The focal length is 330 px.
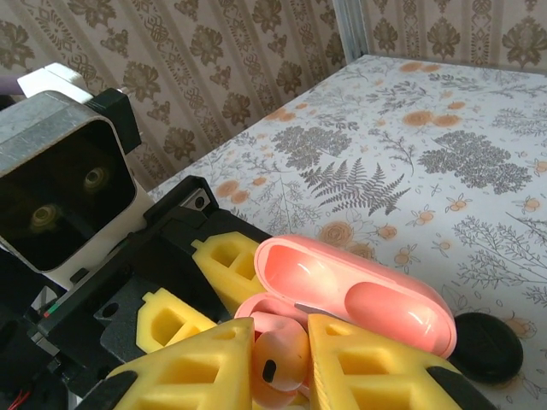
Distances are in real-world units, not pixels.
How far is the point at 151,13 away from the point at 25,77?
0.543 m

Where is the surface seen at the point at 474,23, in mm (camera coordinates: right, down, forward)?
(326, -297, 540)

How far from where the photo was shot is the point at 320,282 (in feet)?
0.324

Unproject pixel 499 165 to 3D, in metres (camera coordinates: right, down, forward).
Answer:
(0.250, -0.044, 0.369)

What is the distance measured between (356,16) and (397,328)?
2.606 feet

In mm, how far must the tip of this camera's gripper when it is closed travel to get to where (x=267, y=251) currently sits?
24

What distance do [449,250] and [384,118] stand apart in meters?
0.272

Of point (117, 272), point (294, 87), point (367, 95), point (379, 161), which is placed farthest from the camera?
point (294, 87)

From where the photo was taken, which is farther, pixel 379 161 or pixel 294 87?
pixel 294 87

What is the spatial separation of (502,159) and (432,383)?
1.309ft

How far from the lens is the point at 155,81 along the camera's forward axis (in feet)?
2.018

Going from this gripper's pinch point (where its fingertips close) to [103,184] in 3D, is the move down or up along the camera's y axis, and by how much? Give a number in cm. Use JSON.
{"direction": "up", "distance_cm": 4.2}

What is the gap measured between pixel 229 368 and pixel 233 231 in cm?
7.5

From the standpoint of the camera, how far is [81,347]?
12.0cm

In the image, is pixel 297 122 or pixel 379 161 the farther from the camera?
pixel 297 122

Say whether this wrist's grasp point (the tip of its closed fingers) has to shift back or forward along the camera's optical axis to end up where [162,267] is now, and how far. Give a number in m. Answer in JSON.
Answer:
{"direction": "forward", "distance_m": 0.051}

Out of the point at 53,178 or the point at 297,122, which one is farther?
the point at 297,122

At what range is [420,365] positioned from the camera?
6.4cm

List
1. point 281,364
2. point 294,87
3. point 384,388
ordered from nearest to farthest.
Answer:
point 384,388 < point 281,364 < point 294,87

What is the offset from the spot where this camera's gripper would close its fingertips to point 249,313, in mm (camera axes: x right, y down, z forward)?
(-10, -1, 11)

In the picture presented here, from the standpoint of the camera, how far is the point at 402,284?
8.5 cm

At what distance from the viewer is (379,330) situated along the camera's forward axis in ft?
0.301

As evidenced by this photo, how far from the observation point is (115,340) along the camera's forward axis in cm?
10.9

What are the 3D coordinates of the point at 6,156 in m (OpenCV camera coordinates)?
(-0.067, -0.012, 0.082)

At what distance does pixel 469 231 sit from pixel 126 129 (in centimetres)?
32.0

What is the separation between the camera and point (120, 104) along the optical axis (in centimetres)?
11.4

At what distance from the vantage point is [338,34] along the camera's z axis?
76.2cm
